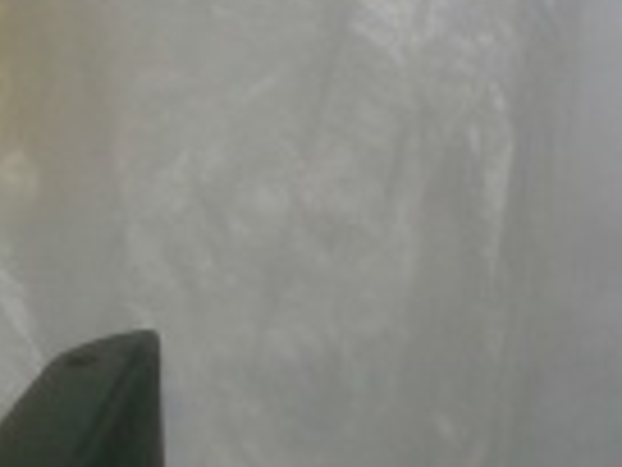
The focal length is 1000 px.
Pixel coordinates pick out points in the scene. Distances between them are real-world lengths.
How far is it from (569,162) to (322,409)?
0.224ft

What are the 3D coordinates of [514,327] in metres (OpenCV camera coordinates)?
(0.035, 0.016, 0.169)

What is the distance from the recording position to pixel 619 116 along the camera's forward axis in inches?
7.63

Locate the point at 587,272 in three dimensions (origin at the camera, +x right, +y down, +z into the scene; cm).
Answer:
(4.9, 0.7, 17.4)

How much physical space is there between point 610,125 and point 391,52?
45 millimetres

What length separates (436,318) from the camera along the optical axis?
17.0cm

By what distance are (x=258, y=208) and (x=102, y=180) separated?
3.1cm

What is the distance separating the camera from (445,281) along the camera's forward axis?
0.569ft

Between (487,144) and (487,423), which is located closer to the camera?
(487,423)

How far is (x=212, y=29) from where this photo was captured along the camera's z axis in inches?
8.23

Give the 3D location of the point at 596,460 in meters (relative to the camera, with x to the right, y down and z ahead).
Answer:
(0.045, 0.036, 0.153)

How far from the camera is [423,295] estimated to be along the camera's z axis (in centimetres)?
17.2

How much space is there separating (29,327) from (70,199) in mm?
27

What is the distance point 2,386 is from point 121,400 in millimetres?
91

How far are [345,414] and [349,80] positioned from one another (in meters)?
0.069

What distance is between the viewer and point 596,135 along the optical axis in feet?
0.629

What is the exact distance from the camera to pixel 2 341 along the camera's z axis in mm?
176

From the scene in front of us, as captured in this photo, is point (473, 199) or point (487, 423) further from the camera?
point (473, 199)

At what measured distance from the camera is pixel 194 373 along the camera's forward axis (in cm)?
16.7

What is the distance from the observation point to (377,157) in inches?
7.34
